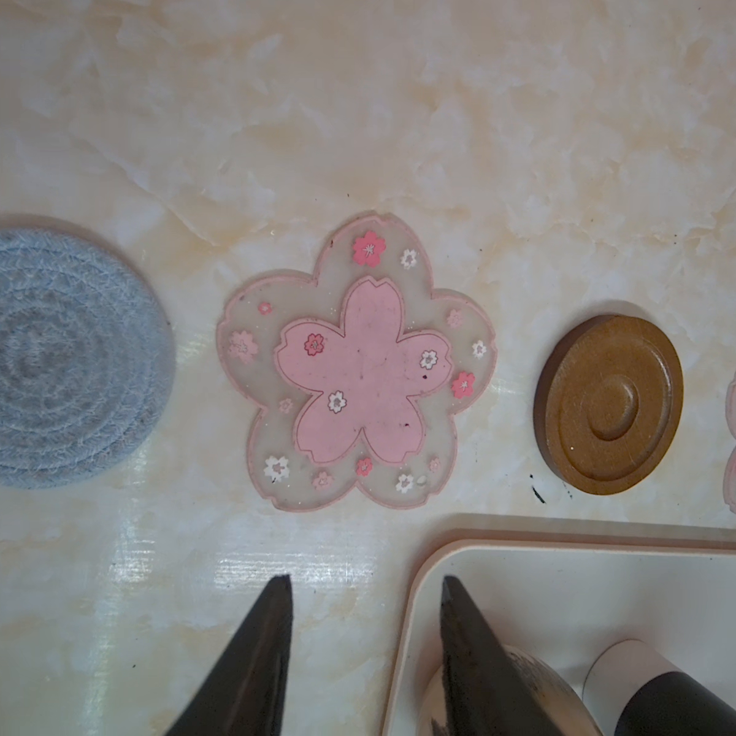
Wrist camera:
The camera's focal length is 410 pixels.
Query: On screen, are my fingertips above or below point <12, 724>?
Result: Above.
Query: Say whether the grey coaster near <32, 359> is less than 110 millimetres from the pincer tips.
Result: No.
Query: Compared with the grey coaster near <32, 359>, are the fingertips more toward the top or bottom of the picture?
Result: Bottom.
